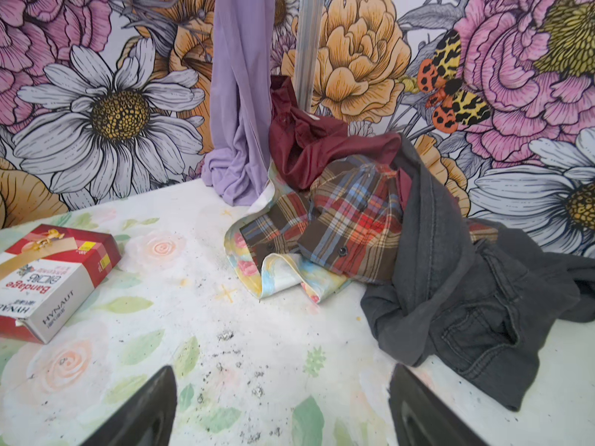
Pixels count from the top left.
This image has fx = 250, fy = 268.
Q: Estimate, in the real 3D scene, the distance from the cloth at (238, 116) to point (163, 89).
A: around 6.8 inches
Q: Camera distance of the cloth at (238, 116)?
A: around 18.1 inches
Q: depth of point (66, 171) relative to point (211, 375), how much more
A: around 7.5 inches
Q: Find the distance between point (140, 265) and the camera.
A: around 13.7 inches
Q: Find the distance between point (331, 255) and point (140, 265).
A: around 10.8 inches
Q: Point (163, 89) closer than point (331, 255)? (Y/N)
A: N
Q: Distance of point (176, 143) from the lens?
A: around 21.8 inches
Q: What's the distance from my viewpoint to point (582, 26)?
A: around 14.3 inches
